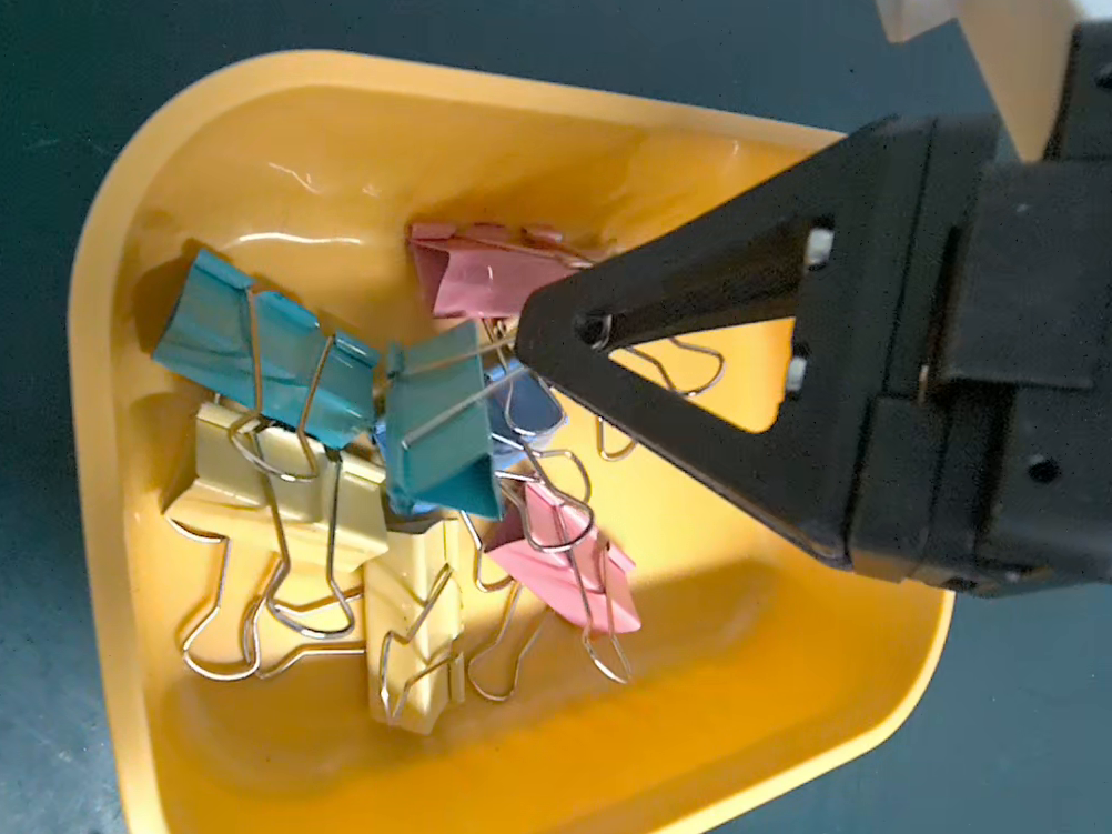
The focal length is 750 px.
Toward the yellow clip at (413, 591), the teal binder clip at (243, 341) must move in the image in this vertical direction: down.
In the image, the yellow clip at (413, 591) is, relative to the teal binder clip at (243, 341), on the right.
